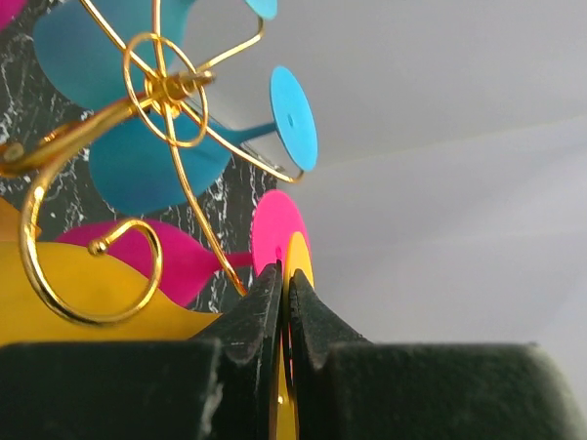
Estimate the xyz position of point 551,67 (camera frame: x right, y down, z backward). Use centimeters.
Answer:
(46.3, -27.3, -68.7)

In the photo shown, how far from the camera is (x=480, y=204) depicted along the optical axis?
2.700 ft

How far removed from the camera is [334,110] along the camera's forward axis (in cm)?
81.5

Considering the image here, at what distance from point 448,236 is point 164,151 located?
2.311 feet

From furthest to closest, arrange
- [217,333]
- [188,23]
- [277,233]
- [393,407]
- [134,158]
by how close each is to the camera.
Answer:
[188,23] > [134,158] > [277,233] > [217,333] > [393,407]

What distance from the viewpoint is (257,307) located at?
101 millimetres

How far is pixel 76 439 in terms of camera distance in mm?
29

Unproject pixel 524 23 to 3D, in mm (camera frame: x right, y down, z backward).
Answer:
(361, -307, -599)

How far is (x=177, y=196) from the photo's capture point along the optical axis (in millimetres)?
301

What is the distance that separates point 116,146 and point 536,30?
66.1cm

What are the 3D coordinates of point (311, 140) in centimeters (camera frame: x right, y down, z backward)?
(1.4, -6.2, -30.0)

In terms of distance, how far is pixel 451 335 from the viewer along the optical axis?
0.766 m

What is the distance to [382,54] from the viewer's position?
664 mm

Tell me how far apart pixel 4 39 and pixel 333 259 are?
72.8cm

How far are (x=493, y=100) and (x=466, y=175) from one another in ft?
0.546

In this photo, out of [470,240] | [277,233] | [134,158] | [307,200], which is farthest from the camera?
[307,200]

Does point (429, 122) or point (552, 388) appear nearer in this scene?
point (552, 388)

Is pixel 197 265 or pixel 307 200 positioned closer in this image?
pixel 197 265

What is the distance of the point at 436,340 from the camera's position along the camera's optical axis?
777mm

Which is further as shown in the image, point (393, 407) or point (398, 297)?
point (398, 297)

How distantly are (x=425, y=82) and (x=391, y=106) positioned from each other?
0.090 meters

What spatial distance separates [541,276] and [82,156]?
0.809 meters

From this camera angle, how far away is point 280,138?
25.2 centimetres
